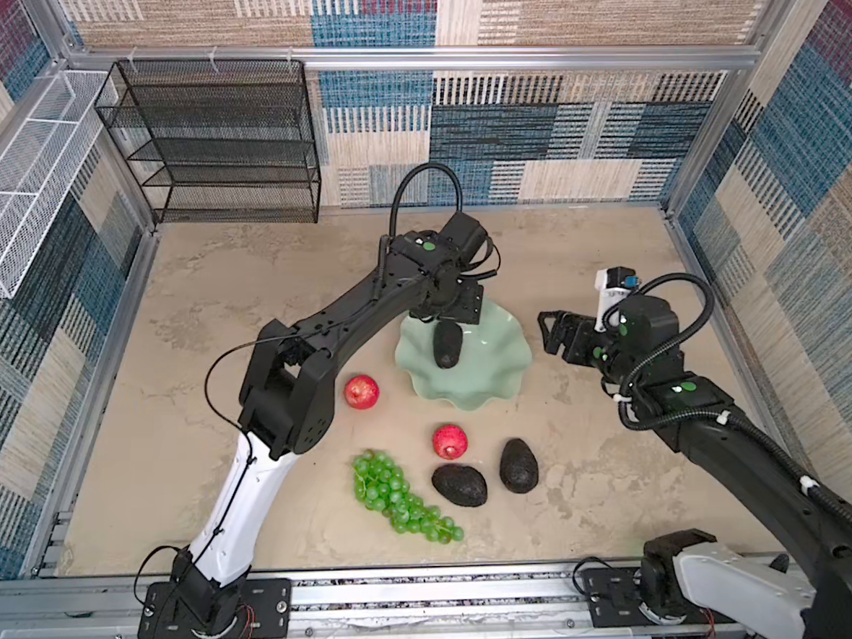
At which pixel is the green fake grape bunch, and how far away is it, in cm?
(380, 486), 81.2 cm
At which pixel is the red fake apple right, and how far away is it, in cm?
(450, 442), 84.7 cm
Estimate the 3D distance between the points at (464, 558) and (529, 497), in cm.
13.7
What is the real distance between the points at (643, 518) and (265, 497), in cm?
57.2
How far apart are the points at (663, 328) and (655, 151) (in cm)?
66.5
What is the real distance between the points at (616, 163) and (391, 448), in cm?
77.5
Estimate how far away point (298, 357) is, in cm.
60.0
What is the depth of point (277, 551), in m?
0.805
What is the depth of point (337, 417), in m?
0.929
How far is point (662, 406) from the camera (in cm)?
60.7
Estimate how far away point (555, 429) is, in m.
0.908
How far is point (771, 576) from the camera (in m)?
0.544
